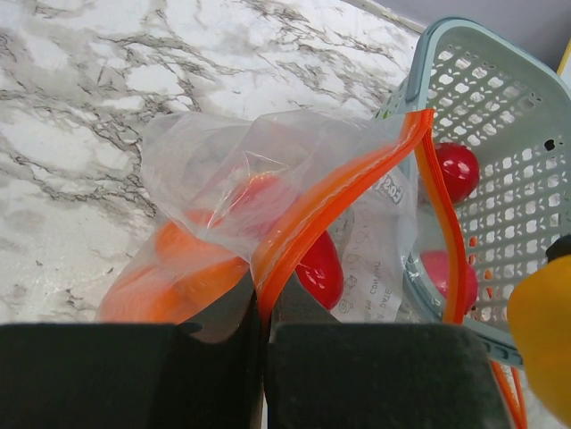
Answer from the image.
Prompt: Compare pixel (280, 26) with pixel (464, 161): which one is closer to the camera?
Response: pixel (464, 161)

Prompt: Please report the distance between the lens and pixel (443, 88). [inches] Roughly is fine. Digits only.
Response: 15

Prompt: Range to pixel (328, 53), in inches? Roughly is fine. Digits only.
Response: 19

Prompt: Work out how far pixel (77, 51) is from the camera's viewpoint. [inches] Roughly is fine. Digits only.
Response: 14

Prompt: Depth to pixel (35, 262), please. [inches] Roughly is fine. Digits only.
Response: 11

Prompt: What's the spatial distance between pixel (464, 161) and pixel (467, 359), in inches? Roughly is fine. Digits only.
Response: 17

